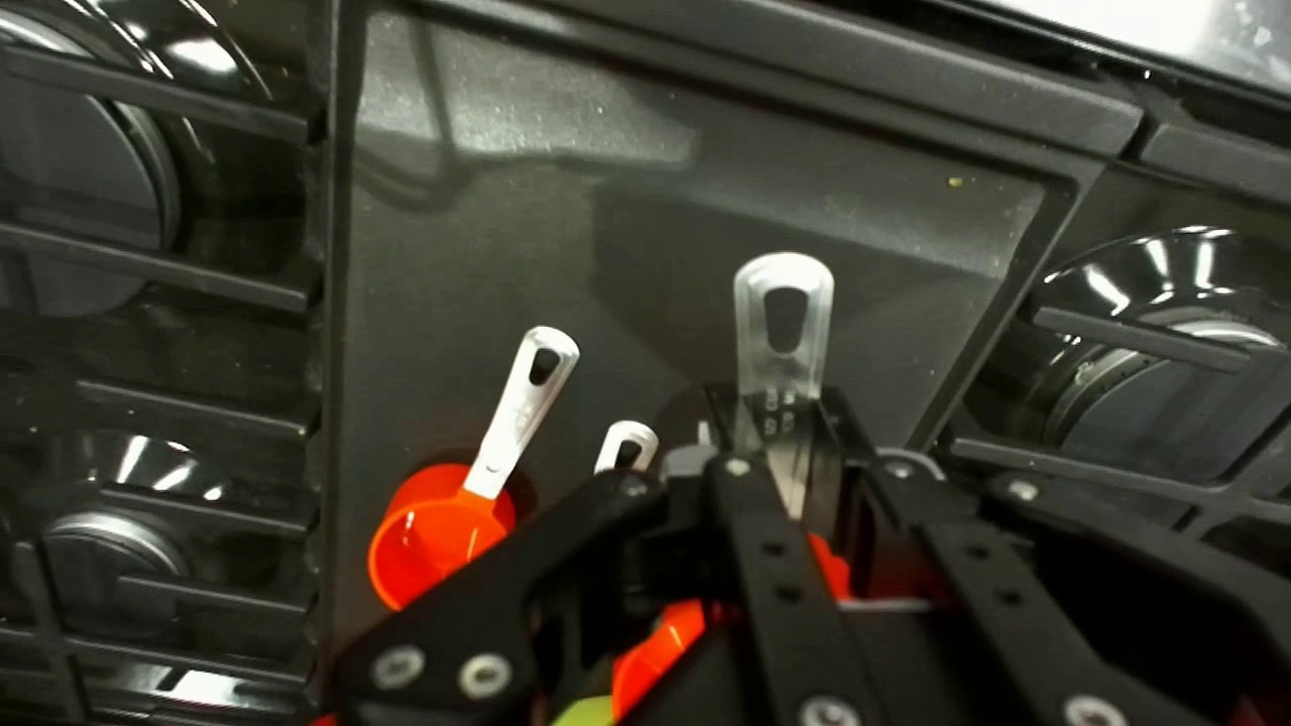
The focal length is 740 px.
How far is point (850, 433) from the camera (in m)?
0.14
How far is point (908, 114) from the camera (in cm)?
21.3
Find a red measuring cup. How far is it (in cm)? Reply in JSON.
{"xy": [419, 532], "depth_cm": 30.5}
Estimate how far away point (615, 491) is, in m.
0.12
